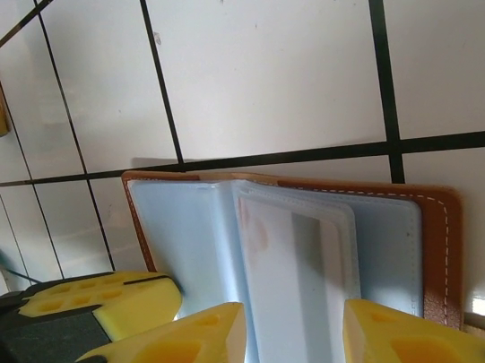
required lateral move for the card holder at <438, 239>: right
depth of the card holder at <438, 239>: 94 millimetres
